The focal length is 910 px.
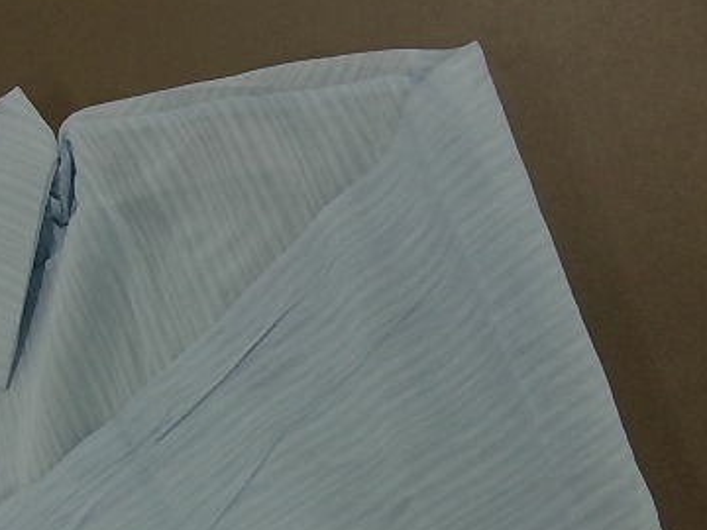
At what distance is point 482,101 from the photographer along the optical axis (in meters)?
0.312

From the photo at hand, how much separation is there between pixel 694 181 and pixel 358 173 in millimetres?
111

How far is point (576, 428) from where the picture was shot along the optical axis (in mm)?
283

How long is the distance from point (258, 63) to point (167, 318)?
10.6 centimetres

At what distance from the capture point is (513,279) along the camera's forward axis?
29.8 cm

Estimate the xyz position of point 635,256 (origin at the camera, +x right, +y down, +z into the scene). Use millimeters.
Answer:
(90, -2, 302)

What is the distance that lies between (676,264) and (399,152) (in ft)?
0.325

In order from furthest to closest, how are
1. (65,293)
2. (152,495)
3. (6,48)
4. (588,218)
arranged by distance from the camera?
(6,48), (65,293), (152,495), (588,218)

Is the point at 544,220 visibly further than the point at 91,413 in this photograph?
No

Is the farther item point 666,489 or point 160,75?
point 160,75

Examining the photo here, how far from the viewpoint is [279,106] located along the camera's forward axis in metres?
0.351

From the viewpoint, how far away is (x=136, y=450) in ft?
1.102

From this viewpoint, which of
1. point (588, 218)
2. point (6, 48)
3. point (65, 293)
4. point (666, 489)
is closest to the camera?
point (666, 489)

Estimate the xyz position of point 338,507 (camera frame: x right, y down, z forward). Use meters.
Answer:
(-0.005, 0.083, 0.307)

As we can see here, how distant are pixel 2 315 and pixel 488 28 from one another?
0.723 feet

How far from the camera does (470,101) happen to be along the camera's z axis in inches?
12.29

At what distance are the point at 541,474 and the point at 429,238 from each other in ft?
0.283

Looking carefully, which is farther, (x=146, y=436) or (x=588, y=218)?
(x=146, y=436)

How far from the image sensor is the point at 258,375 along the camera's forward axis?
12.95 inches

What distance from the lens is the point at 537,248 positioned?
29.8 centimetres

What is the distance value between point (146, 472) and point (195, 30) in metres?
0.177

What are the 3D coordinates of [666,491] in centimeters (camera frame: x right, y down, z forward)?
(9.6, 7.0, 28.4)

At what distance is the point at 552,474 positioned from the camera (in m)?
0.282
